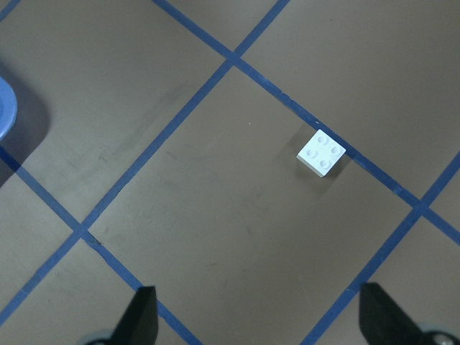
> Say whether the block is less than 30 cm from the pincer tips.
Yes.
